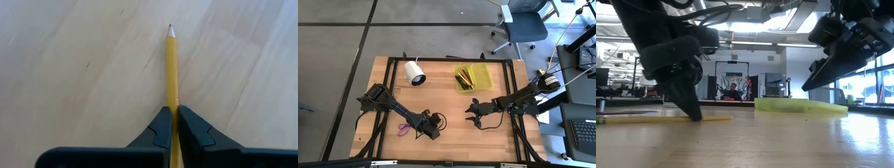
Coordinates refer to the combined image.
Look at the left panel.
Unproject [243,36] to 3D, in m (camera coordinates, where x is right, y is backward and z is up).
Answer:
(0.065, -0.111, 0.032)

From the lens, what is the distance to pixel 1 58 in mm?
118

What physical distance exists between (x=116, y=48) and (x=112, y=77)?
0.066ft

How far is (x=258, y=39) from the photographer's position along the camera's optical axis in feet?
0.36

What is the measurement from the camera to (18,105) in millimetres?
111

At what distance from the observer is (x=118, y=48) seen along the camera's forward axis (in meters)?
0.11

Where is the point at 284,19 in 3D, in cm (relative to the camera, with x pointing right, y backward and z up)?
(9.4, -11.2, 4.5)

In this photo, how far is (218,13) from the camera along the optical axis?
0.377ft

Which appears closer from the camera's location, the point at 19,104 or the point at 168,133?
the point at 168,133

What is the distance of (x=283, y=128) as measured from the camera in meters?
0.10

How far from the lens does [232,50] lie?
11.0cm

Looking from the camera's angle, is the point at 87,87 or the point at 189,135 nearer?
the point at 189,135

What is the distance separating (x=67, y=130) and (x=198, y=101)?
8.6 cm

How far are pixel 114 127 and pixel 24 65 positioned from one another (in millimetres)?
78

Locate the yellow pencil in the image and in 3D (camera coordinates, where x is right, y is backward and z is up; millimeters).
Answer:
(171, 67), at (15, -107, 11)

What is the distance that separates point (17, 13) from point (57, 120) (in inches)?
3.39

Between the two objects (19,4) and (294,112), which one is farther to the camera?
(19,4)

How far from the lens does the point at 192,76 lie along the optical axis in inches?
4.26
